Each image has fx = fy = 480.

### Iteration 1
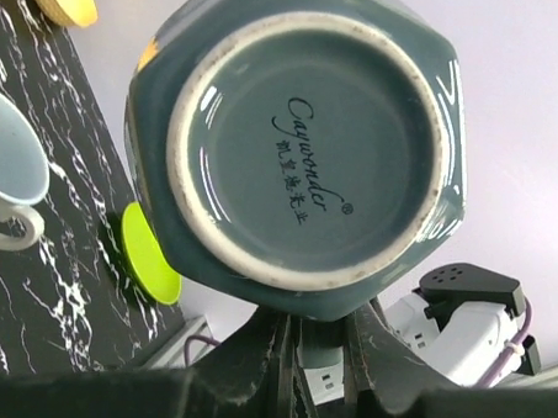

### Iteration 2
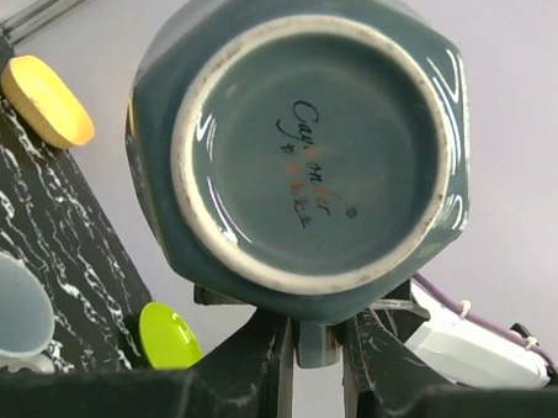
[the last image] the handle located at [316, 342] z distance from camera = 0.11 m.
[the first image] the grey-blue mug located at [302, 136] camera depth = 0.09 m.
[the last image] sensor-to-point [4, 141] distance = 0.65 m.
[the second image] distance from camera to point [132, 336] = 0.65 m.
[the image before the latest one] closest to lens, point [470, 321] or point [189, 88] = Point [189, 88].
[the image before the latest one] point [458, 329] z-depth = 0.41 m.
